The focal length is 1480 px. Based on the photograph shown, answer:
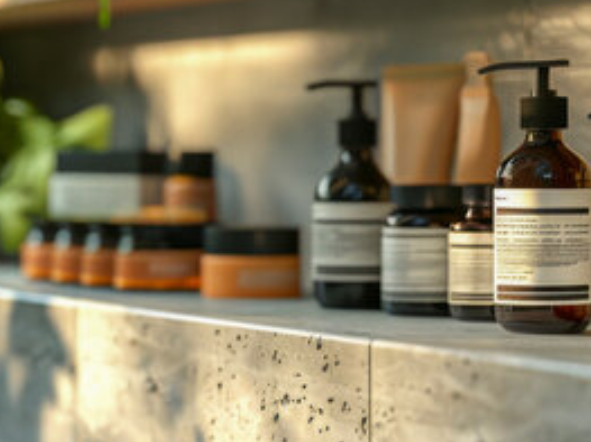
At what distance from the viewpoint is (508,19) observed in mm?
1447

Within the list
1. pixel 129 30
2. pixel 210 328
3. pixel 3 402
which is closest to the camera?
pixel 210 328

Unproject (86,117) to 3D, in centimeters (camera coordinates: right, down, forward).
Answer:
(-27, -13, 195)

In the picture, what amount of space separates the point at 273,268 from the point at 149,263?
163 millimetres

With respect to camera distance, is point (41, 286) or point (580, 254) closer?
point (580, 254)

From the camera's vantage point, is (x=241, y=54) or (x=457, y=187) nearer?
(x=457, y=187)

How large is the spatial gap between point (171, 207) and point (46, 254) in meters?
0.16

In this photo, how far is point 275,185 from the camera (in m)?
1.77

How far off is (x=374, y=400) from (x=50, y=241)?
2.36 ft

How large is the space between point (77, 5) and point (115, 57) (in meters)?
0.19

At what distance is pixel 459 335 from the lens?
113 cm

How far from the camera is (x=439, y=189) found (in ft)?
4.26

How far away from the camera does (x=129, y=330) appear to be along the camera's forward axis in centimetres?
140

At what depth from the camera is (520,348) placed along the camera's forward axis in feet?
3.38

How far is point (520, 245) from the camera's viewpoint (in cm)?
113

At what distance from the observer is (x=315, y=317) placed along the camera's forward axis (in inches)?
51.6

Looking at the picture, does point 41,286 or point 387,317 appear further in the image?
point 41,286

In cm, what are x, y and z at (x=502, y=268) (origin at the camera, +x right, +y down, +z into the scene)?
(16, 4, 115)

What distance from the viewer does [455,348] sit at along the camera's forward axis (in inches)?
41.2

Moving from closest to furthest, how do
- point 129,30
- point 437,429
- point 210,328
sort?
point 437,429 < point 210,328 < point 129,30

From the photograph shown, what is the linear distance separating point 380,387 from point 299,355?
0.10 m

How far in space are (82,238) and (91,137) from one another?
28cm

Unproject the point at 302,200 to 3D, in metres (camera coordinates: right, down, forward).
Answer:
(0.01, -0.02, 1.72)
